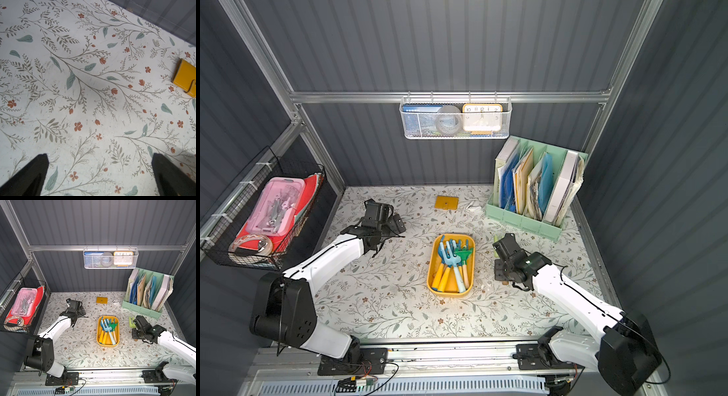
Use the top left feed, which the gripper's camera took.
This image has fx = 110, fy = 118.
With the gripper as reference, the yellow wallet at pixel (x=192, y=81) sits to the right.
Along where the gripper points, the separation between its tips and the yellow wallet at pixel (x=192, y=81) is 20 cm.
